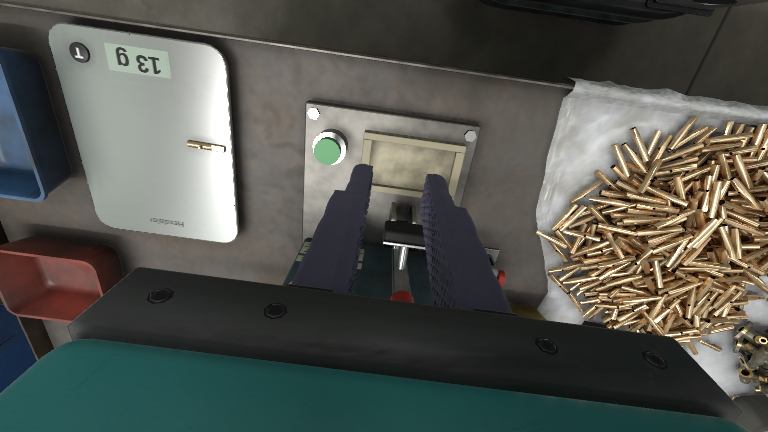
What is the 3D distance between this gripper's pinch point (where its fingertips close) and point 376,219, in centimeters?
18.9

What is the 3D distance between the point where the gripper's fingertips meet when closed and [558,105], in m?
0.237

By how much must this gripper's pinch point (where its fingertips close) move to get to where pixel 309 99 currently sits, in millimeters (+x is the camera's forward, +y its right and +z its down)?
(144, -86, -104)

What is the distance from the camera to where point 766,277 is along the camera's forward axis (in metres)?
0.422

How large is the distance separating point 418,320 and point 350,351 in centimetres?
1.7

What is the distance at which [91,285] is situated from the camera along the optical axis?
0.472 meters

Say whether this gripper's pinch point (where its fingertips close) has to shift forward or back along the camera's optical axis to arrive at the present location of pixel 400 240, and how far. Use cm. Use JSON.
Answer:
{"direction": "forward", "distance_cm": 7.7}

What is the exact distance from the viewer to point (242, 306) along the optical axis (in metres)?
0.071

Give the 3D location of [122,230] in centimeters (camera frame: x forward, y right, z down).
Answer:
(43.2, -33.4, 1.9)

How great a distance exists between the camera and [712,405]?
6.5cm

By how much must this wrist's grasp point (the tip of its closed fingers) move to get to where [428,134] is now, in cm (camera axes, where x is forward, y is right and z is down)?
(14.1, 3.8, -6.7)

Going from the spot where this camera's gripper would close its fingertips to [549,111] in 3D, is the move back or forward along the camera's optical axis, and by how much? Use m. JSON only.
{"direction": "forward", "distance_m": 0.139}

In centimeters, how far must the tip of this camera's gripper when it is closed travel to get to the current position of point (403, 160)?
15.4

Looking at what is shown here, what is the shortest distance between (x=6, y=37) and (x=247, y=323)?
48.4 cm

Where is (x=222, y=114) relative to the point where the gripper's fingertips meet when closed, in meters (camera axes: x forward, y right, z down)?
(0.137, -0.172, -0.086)

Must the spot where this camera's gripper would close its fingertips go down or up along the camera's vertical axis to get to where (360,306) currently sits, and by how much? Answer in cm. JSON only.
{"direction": "down", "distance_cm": 3.8}

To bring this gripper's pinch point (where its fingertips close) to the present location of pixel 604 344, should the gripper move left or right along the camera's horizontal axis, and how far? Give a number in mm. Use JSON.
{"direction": "right", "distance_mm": 41}

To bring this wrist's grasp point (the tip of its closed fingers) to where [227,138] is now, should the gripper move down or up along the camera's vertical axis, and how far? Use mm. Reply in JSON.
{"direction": "up", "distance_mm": 64}

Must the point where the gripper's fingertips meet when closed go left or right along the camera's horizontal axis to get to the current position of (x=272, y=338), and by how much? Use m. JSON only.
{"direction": "left", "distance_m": 0.030}

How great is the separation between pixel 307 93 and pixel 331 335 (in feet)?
1.070
